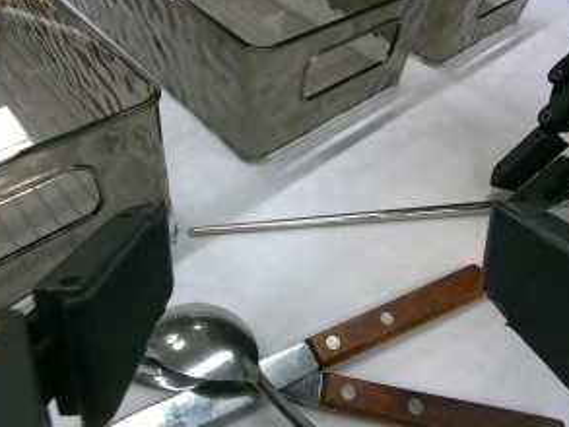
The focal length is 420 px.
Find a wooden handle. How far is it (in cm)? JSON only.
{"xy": [451, 292], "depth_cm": 19.7}
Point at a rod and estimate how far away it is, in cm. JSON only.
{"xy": [379, 218], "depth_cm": 23.2}
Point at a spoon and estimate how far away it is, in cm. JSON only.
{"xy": [202, 344], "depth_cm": 16.7}
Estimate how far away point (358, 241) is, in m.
0.222
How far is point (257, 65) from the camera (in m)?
0.196
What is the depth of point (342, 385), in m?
0.166
